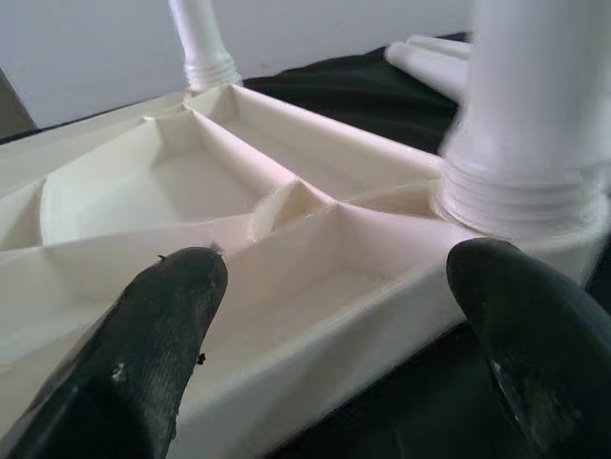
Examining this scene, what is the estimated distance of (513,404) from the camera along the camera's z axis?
0.246 feet

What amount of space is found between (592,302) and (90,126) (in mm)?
369

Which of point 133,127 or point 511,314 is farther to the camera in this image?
point 133,127

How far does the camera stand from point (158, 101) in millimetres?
333

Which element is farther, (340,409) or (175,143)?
(175,143)

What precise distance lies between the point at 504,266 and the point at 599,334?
0.022m

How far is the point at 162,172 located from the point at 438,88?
0.203 m

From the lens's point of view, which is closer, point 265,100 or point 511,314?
point 511,314

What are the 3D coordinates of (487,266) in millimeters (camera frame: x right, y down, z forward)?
(40, 9, 85)

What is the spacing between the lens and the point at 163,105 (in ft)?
1.085

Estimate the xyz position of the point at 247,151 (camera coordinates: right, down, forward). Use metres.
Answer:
(-0.034, -0.043, 0.230)

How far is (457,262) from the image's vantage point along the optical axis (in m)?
0.096

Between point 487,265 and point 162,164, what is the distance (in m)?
0.263

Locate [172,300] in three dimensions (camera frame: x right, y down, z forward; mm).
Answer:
(-25, 15, 73)

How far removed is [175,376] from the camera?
0.226ft

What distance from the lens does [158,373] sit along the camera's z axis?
0.064 m

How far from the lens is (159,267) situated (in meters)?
0.083

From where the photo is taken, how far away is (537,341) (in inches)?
2.65

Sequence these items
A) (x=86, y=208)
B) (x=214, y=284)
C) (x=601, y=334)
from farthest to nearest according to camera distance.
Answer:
(x=86, y=208), (x=214, y=284), (x=601, y=334)

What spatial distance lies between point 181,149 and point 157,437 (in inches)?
10.43

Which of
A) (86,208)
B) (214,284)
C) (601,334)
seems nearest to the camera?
(601,334)

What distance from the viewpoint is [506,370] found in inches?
2.97

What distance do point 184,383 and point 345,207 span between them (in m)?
0.095
